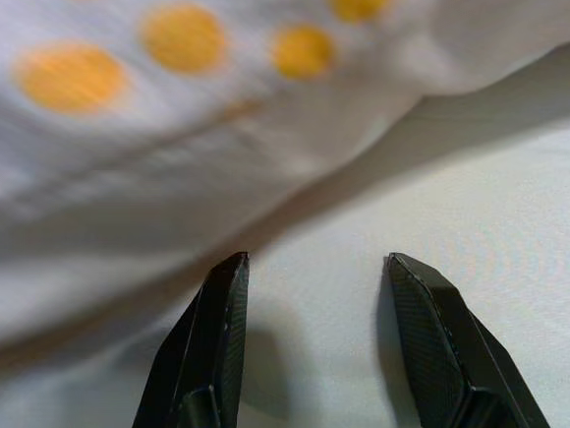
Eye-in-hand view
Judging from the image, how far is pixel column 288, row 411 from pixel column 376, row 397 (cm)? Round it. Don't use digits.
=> two centimetres
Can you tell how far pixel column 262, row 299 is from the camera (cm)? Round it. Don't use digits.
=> eleven centimetres
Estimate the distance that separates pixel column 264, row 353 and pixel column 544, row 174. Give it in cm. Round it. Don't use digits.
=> ten centimetres
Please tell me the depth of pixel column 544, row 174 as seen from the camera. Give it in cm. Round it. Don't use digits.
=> twelve centimetres
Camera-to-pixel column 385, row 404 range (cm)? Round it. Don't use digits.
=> ten centimetres
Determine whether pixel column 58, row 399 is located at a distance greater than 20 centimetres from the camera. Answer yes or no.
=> no
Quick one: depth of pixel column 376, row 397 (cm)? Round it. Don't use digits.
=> ten centimetres
